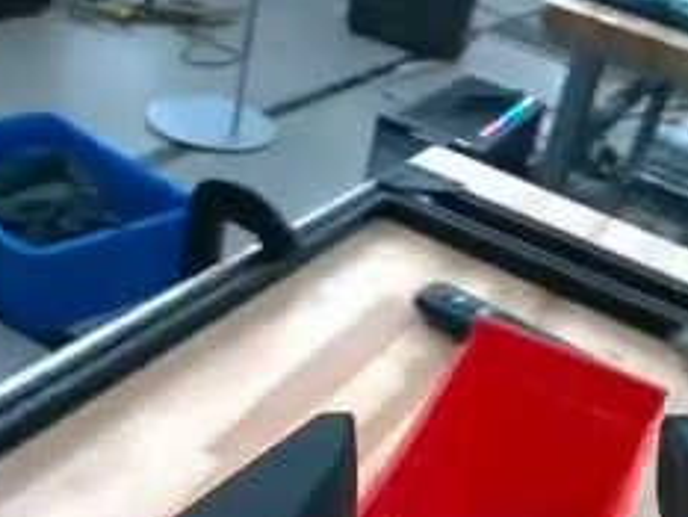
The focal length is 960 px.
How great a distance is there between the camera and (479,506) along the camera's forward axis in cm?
50.5

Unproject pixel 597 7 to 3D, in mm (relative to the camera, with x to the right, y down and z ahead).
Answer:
(472, -464, 1754)

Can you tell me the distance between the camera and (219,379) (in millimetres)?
574

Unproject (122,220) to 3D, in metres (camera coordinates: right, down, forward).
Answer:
(-0.484, -0.083, 2.180)

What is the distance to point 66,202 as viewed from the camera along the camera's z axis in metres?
2.184

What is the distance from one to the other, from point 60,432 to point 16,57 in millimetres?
3026

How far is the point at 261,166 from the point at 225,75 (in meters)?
0.735

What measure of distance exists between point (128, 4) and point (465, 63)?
4.479ft

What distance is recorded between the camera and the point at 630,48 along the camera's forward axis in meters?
1.675

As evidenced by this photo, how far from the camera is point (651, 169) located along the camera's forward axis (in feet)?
9.479

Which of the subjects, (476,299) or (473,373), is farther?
(476,299)

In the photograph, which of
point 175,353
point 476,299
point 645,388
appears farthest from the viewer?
point 476,299

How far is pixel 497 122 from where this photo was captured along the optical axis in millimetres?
2006

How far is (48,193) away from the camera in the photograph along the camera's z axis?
7.215 feet

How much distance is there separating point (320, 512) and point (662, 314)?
0.670 metres

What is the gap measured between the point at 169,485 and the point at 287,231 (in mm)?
237

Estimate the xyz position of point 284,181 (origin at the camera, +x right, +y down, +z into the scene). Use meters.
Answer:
(-0.166, -0.223, 2.850)

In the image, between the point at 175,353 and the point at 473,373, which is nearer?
the point at 473,373

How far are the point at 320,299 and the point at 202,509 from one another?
0.590 m

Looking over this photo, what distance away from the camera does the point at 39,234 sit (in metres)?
2.078

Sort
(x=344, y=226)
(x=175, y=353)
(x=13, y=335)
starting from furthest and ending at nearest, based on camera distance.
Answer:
1. (x=13, y=335)
2. (x=344, y=226)
3. (x=175, y=353)

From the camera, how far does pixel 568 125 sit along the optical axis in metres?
1.805

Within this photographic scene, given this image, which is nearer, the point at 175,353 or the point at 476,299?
the point at 175,353
